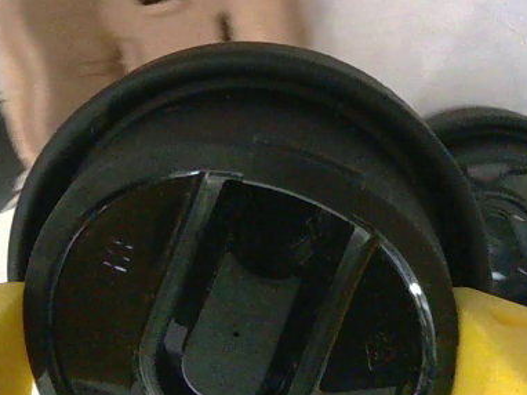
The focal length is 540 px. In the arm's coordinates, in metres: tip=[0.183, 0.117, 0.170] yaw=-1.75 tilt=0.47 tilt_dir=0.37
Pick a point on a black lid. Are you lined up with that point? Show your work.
Black lid: at (233, 260)
Spot straight below the gripper: (238, 315)
Error right in the image ≈ 0.003 m
Error up in the image ≈ 0.014 m
Image right, in the arm's axes = (cos(yaw), sin(yaw)) = (cos(-1.75), sin(-1.75)) = (-0.178, -0.984)
Image up, in the arm's axes = (-sin(yaw), cos(yaw)) = (0.984, -0.178)
Move = error right * image right + error up * image up = 0.003 * (-0.178, -0.984) + 0.014 * (0.984, -0.178) = (0.013, -0.005) m
Goal = tip + move = (0.183, 0.117) + (0.013, -0.005) = (0.196, 0.112) m
Length of the move = sqrt(0.013^2 + (-0.005)^2) = 0.014 m
Lined up (within 0.02 m)? 0.014 < 0.02, so yes
